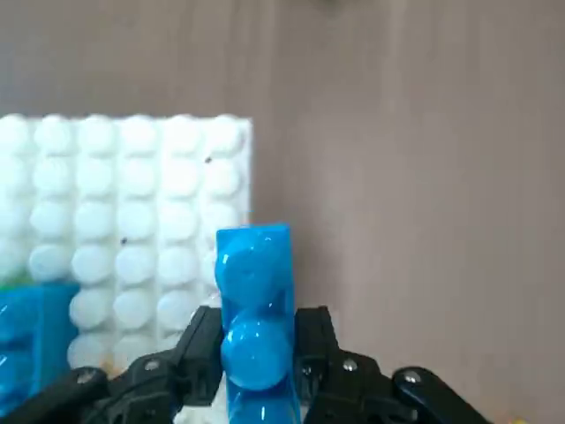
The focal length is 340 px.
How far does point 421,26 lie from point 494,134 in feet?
0.354

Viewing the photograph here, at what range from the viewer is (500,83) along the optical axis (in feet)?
0.906

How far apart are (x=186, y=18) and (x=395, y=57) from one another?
0.178 m

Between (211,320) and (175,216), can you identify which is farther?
(175,216)

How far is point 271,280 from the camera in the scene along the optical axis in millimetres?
114

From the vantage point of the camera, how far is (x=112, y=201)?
0.822ft

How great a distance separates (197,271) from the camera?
24.4 cm

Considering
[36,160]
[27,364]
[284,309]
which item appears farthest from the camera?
[36,160]

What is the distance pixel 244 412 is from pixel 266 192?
0.182 metres

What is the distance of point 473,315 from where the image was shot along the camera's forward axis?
0.268 metres

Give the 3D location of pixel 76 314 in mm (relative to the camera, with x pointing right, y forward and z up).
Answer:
(-148, 239, -70)

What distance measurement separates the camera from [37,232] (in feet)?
0.813

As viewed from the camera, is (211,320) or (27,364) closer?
(211,320)

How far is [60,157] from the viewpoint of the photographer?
0.250 metres

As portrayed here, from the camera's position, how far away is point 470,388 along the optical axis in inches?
10.44

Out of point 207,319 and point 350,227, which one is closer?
point 207,319

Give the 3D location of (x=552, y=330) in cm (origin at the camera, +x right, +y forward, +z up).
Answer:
(21.0, 26.6, -9.0)

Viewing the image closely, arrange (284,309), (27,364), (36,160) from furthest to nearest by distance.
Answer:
(36,160)
(27,364)
(284,309)

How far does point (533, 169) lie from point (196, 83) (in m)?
0.283

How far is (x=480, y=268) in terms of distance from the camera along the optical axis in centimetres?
27.0

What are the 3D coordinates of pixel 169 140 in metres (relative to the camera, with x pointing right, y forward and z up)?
(-0.083, 0.245, 0.054)

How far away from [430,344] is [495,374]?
0.181 ft

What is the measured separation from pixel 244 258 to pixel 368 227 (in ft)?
0.593
